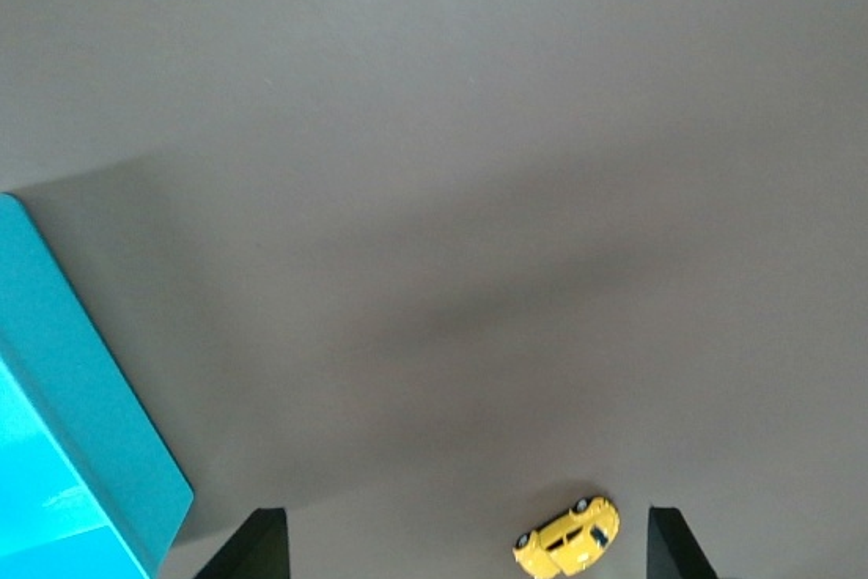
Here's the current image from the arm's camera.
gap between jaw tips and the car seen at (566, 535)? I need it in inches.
17.3

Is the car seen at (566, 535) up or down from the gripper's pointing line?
down

